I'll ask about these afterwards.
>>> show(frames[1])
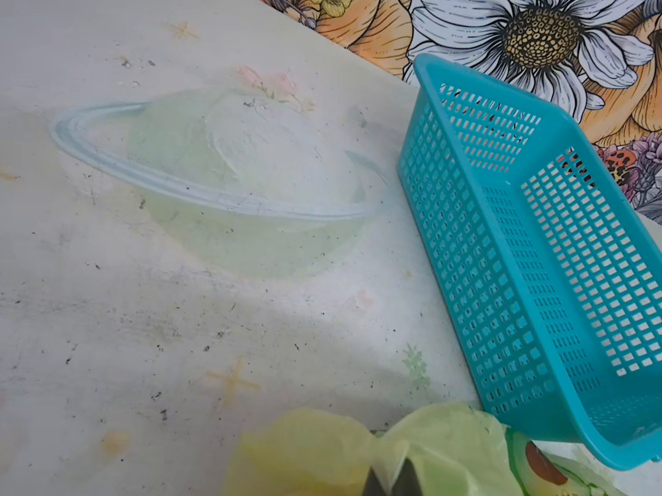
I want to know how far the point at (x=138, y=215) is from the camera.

The depth is 295 millimeters.

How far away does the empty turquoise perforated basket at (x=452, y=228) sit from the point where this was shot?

The empty turquoise perforated basket at (x=452, y=228) sits about 328 millimeters away.

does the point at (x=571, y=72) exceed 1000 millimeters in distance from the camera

no

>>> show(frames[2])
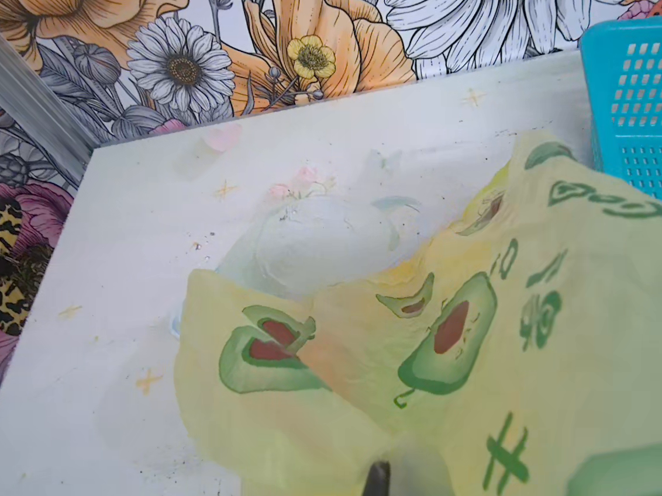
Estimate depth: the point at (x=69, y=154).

629 millimeters, roughly.

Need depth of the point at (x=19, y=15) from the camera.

About 517 millimeters.

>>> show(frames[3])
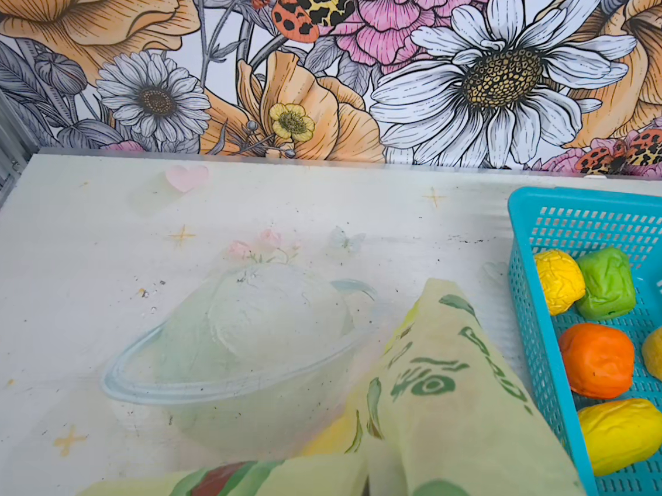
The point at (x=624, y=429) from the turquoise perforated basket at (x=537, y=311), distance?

Somewhere around 134 millimeters.

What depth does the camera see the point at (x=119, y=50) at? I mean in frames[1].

Approximately 370 millimeters.

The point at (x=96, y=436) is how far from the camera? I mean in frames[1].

Approximately 220 millimeters.

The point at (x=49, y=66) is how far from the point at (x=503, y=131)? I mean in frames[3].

Around 585 millimeters, point to point.

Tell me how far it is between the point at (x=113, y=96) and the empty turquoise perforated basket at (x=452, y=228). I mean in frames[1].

Approximately 286 millimeters.

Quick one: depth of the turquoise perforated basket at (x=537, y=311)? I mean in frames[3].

Close to 327 millimeters.

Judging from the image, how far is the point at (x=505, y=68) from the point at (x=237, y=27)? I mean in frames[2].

347 millimeters or so.

